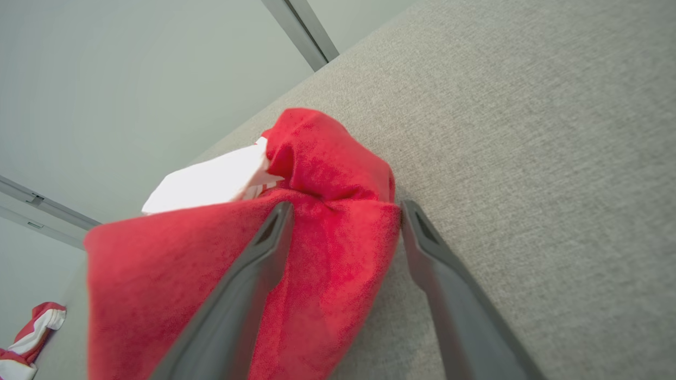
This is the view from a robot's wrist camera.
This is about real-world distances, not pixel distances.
line length the point at (613, 42) to the point at (61, 191) = 1276 mm.
farther from lens, the point at (569, 249) or the point at (442, 225) = The point at (442, 225).
the point at (558, 248) depth = 100 mm.
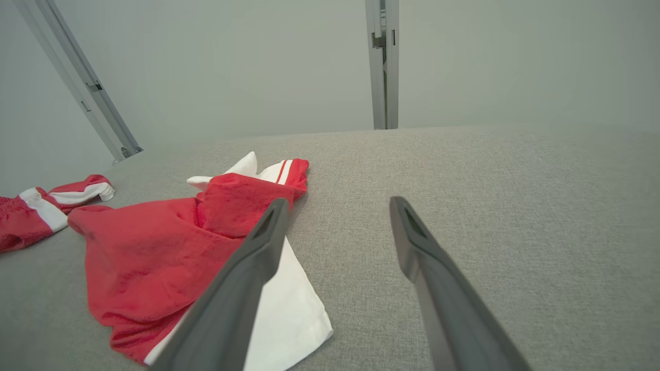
line length the point at (523, 149) to the point at (444, 117) = 400 mm.
farther from lens, the point at (307, 343) or the point at (317, 207) = The point at (317, 207).
the point at (225, 115) depth = 876 mm.
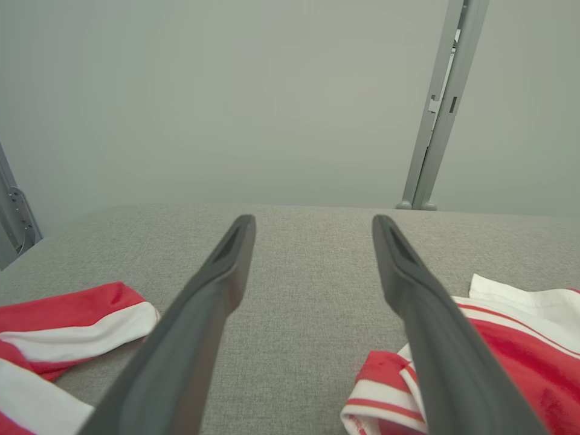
line length the point at (157, 121) to the point at (254, 130) = 213 mm.
farther from lens, the point at (2, 229) or the point at (87, 370) = The point at (2, 229).
the point at (115, 122) depth = 654 mm.
